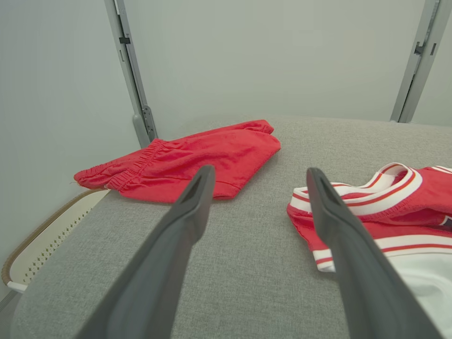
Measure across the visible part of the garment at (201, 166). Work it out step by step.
Physical size ≈ 27.3 cm
Opposite edges: (88, 188), (274, 153)
Size in pixels = sqrt((274 - 88)^2 + (188 - 153)^2) = 189 px
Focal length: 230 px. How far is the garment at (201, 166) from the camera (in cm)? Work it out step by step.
Depth = focal length * physical size / size in pixels = 230 * 27.3 / 189 = 33.2 cm
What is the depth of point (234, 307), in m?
0.191
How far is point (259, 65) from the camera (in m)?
0.809
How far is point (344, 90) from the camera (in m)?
0.809
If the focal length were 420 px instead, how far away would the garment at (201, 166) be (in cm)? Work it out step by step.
Depth = focal length * physical size / size in pixels = 420 * 27.3 / 189 = 60.7 cm
